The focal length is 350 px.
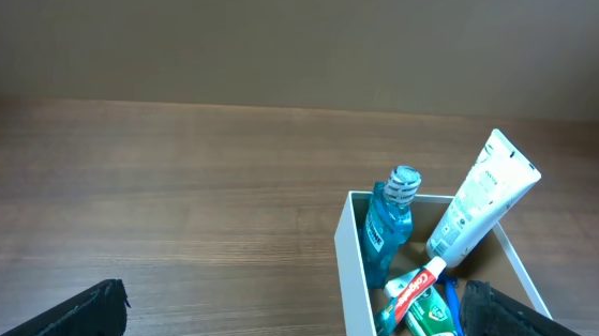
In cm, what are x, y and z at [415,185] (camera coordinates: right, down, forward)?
(11.9, 1.8, 35.8)

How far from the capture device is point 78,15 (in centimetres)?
57.9

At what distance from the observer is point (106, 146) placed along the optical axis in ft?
1.976

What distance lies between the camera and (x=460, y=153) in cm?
68.9

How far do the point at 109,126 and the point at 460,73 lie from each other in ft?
2.271

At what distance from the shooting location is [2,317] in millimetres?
379

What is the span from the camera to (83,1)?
1.855 feet

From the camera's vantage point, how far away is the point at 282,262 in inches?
18.47

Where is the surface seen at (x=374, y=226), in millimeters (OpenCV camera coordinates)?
(88, 68, 407)

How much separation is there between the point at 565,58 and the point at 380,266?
621mm

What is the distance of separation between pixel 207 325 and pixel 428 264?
0.272 metres

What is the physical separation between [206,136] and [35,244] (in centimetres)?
30.9

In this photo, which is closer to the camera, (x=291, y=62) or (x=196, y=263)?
(x=196, y=263)

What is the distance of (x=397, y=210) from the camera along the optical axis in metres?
0.376

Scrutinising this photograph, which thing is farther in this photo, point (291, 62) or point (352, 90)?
point (352, 90)

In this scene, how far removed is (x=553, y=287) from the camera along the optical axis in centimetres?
48.7

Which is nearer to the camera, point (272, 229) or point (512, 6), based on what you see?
point (272, 229)

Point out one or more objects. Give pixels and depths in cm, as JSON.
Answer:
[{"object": "red-and-white toothpaste tube", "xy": [414, 286], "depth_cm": 41.3}, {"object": "square white-walled cardboard container", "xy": [354, 270], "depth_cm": 38.6}, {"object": "brown wooden table", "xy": [166, 195], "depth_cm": 53.5}, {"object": "white plastic tube", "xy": [478, 199], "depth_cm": 39.2}, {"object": "translucent teal plastic bottle", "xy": [391, 232], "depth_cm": 37.9}]
